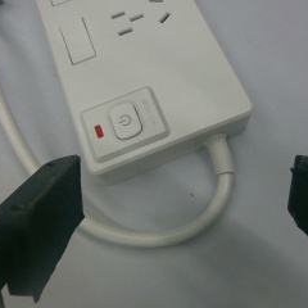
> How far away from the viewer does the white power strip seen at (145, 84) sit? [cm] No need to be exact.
14 centimetres
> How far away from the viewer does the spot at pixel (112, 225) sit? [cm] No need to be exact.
15 centimetres
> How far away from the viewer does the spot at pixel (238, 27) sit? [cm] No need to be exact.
17 centimetres
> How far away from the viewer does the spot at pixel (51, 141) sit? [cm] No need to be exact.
16 centimetres
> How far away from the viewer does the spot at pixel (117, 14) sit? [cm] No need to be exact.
16 centimetres
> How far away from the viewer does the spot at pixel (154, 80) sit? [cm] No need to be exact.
14 centimetres
